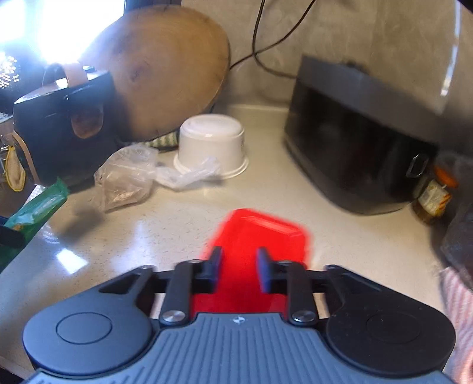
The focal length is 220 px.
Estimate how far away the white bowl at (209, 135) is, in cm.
38.0
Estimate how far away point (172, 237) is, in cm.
27.2
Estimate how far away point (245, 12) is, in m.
0.39
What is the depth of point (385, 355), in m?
0.04
